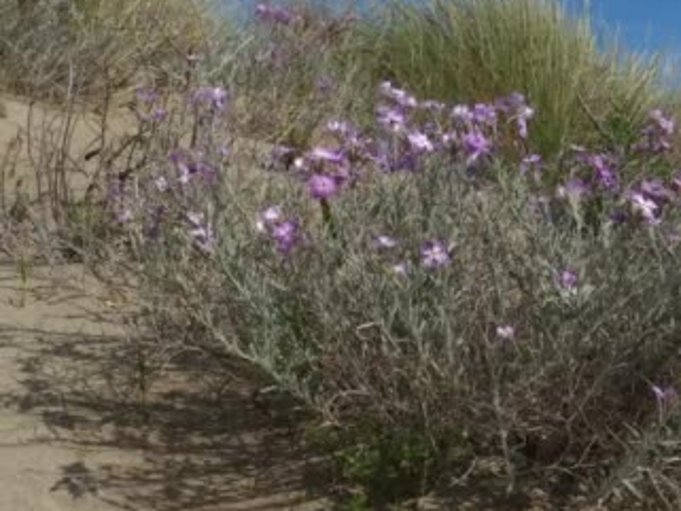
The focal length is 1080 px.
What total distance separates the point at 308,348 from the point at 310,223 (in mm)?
637

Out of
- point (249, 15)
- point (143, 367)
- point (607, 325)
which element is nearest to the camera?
point (607, 325)

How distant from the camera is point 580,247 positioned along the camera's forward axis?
8.01ft

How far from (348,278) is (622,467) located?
0.73 m

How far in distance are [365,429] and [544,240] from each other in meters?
0.59

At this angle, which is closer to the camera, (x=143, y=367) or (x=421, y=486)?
(x=421, y=486)

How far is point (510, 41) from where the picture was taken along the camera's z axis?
7.90 m

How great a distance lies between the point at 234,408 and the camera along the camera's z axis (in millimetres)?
2790

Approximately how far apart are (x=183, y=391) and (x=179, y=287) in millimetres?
284

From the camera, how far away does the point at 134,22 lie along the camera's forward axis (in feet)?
24.1

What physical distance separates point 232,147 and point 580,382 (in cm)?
217

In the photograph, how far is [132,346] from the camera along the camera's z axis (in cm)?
310

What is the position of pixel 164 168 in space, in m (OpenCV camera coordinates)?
(-0.55, -0.27, 3.39)

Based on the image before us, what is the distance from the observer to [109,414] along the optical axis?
276cm

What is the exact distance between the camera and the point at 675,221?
2.69 metres

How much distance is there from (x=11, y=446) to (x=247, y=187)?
123cm

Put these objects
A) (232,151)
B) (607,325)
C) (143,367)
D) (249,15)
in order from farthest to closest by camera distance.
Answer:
1. (249,15)
2. (232,151)
3. (143,367)
4. (607,325)

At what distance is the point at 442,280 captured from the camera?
2.24 m

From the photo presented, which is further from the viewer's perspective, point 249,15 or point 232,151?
point 249,15

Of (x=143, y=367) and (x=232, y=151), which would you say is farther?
(x=232, y=151)

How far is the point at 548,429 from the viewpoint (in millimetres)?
2364

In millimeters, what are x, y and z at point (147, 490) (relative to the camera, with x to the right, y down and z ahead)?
(-428, 522, 2412)

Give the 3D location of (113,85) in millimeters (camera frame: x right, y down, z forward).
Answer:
(-1302, -975, 6255)
